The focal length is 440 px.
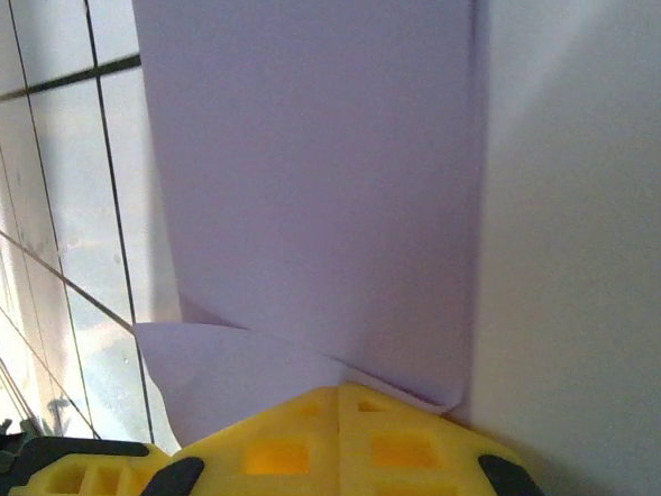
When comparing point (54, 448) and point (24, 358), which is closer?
point (54, 448)

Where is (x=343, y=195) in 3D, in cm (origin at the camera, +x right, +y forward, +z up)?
(0.3, 8.3, 1.0)

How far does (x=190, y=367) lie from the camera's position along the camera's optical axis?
0.136 meters

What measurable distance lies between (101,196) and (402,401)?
148 mm

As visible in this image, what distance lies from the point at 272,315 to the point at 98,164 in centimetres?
11.2

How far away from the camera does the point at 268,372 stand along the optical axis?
0.111 metres

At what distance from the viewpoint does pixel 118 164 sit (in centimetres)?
15.6

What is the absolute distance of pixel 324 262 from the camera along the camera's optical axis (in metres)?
0.089

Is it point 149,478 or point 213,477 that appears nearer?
point 213,477

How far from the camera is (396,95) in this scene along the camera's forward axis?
7.0 cm

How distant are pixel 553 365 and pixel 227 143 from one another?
8.3 centimetres

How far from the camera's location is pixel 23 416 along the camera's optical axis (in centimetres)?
53.2

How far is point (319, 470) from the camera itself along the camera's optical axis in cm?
6.1

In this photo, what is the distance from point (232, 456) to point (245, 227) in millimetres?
55

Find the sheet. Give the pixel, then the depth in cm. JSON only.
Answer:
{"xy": [318, 174], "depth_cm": 8.6}

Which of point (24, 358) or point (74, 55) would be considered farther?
point (24, 358)

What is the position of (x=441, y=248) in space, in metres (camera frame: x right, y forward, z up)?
(0.018, 0.070, 0.000)

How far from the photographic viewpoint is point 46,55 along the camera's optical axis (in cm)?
18.8
